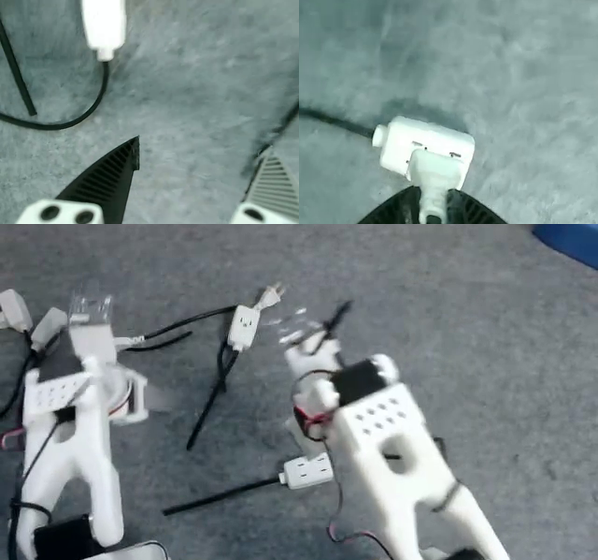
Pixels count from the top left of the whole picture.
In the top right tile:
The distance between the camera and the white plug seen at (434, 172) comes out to 5.6 inches.
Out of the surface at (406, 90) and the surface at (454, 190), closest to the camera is the surface at (454, 190).
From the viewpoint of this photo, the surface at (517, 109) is 7.8 inches away.
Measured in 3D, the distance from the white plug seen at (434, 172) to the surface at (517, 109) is 3.1 inches.
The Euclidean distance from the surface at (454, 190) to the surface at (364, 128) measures 3.7 inches.
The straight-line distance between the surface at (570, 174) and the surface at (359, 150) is 5.2 inches.
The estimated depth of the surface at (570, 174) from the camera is 8.1 inches.
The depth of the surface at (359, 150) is 8.1 inches.
